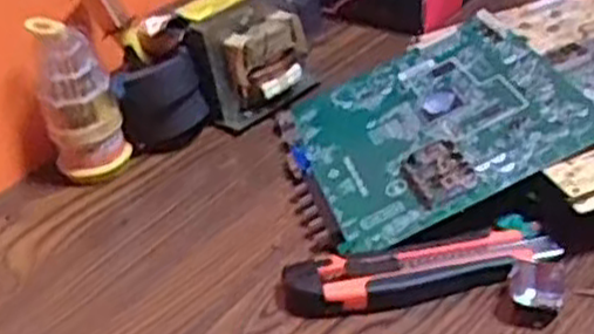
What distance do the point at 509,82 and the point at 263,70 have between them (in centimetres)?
18.4

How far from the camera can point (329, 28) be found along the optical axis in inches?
30.15

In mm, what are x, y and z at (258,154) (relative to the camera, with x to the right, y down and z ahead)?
(-28, -9, 644)

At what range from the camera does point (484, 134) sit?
0.58 m

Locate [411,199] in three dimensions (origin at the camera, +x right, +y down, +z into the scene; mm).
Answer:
(72, 21, 554)

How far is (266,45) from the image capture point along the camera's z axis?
67.1cm

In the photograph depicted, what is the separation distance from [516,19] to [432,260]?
30.7cm

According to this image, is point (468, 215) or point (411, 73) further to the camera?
point (411, 73)

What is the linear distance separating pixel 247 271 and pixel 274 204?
6.9 cm

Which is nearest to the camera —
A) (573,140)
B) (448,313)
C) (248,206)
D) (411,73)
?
(448,313)

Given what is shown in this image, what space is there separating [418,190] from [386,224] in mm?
33

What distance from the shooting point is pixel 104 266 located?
1.798ft

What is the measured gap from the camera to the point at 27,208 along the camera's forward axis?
2.026 ft

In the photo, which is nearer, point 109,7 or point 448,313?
point 448,313

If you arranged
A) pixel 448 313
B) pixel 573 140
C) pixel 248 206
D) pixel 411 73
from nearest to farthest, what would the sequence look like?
pixel 448 313 → pixel 573 140 → pixel 248 206 → pixel 411 73

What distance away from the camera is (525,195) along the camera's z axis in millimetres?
535

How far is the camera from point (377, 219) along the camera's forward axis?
0.55 m

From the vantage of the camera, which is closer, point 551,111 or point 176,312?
point 176,312

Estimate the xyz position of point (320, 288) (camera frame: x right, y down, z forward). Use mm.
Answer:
(13, 69, 497)

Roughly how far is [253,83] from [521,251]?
0.829 feet

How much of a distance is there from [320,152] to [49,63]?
191 mm

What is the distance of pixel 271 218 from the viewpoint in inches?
22.97

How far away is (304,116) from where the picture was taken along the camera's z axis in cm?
66.8
